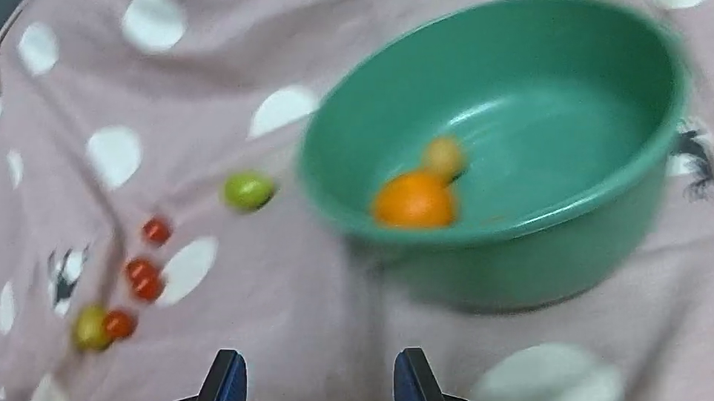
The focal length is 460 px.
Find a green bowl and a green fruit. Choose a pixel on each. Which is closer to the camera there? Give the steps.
Green bowl: pixel (558, 97), depth ≈ 26.6 cm
Green fruit: pixel (245, 191), depth ≈ 37.5 cm
Comparison: 26.6 < 37.5
Answer: green bowl
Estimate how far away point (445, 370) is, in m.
0.198
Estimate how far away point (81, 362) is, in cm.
35.6
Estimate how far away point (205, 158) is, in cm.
44.4
